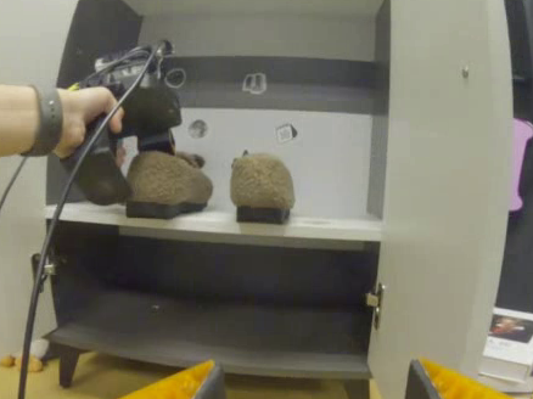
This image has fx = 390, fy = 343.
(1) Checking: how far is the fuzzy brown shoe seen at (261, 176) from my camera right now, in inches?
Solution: About 16.5 in from the camera.
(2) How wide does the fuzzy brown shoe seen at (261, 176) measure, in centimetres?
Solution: About 7.1 cm, judging by the image.
